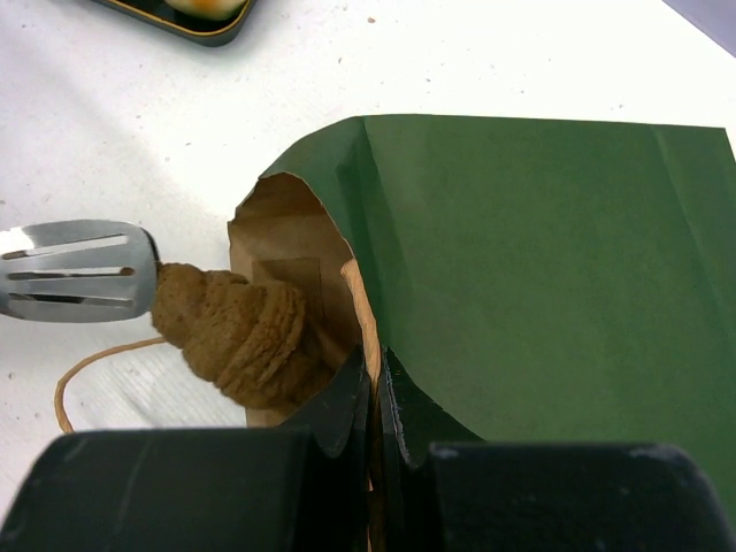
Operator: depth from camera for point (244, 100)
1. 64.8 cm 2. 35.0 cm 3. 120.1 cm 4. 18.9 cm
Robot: 2. 35.0 cm
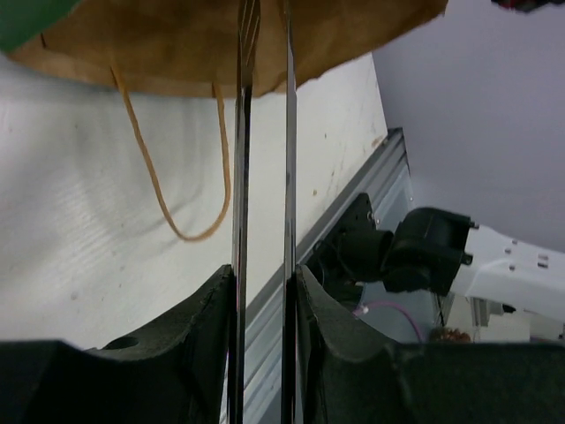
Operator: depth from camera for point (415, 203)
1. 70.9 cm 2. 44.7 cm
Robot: 1. 70.9 cm
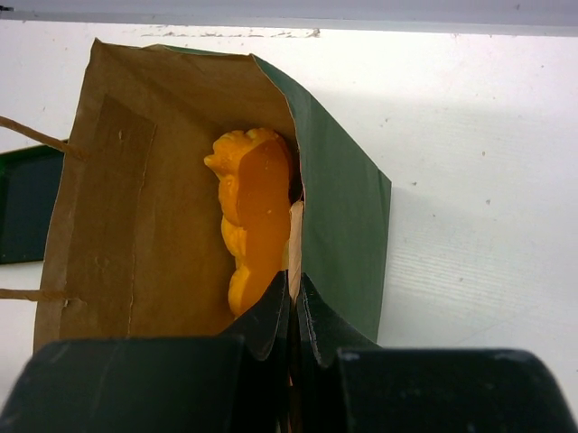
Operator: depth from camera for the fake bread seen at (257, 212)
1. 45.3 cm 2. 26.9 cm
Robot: 2. 26.9 cm
